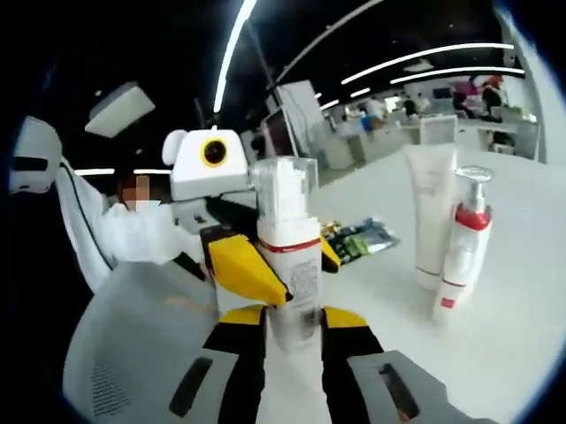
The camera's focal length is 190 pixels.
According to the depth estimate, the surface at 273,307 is 0.09 meters from the camera.
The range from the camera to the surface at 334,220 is 0.48 meters.
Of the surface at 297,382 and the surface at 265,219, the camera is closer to the surface at 265,219.
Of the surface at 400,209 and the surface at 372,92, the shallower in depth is the surface at 400,209.
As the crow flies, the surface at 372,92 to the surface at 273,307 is 4.53 meters.
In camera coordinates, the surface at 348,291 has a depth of 0.26 meters.
